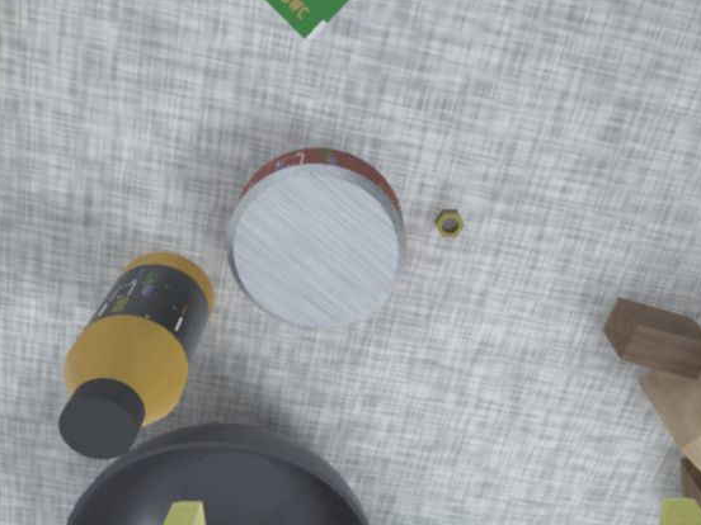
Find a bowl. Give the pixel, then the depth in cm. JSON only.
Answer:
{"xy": [230, 492], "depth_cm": 44.0}

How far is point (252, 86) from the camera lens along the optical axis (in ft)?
1.117

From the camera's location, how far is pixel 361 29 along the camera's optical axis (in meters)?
0.329

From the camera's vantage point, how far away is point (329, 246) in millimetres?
337

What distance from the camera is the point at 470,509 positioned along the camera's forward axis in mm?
450

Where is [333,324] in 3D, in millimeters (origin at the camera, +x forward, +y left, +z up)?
(354, 8, -30)

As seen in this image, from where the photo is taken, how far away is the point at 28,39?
1.091ft

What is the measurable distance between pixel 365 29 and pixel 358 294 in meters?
0.123

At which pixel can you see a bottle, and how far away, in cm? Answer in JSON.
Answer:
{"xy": [135, 354], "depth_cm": 30.1}

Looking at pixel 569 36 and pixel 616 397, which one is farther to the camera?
pixel 616 397

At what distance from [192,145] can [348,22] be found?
3.76 inches

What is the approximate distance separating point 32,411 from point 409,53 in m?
0.290

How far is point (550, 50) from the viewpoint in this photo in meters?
0.332

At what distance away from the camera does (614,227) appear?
14.55 inches

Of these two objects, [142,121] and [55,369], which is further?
[55,369]

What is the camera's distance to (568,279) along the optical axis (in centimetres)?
38.2

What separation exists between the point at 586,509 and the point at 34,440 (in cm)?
33.5

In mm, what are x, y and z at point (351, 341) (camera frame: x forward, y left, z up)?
(399, 0, -44)

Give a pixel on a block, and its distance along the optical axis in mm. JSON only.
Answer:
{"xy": [658, 339], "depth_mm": 363}

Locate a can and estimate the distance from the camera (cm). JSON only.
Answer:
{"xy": [316, 239], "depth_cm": 33.5}

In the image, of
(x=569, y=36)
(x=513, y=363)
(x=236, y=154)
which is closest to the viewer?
(x=569, y=36)

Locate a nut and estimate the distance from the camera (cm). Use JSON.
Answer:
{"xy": [448, 231], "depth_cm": 36.7}
